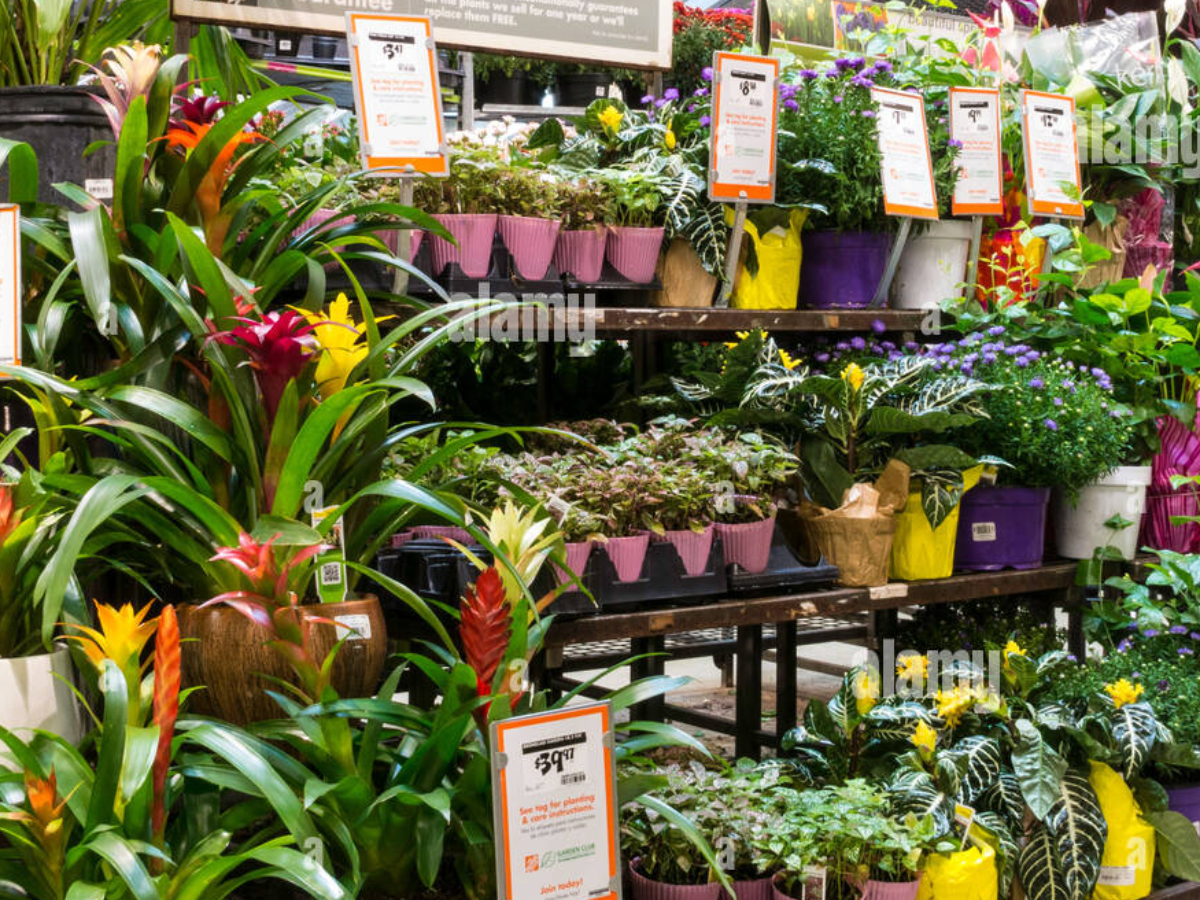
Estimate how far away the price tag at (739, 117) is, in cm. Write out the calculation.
Edges: (746, 54), (742, 197)
Actual span ≈ 25.9 cm
Span in pixels = √((746 - 742)² + (197 - 54)²) = 143 px
Focal length ≈ 1510 px
Distance from the camera = focal length × actual span / span in pixels = 1510 × 25.9 / 143 = 273.5 cm
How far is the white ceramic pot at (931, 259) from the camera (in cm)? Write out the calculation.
Edges: (924, 221), (923, 309)
Actual span ≈ 18.0 cm
Span in pixels = √((924 - 923)² + (309 - 221)²) = 88 px
Distance from the camera = focal length × actual span / span in pixels = 1510 × 18.0 / 88 = 308.9 cm
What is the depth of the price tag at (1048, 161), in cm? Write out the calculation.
Edges: (1045, 92), (1055, 215)
Actual span ≈ 26.0 cm
Span in pixels = √((1055 - 1045)² + (215 - 92)²) = 123 px
Distance from the camera = focal length × actual span / span in pixels = 1510 × 26.0 / 123 = 319.2 cm
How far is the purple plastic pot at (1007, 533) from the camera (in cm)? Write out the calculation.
Edges: (958, 527), (1045, 527)
Actual span ≈ 16.9 cm
Span in pixels = 1045 - 958 = 87 px
Distance from the camera = focal length × actual span / span in pixels = 1510 × 16.9 / 87 = 293.3 cm
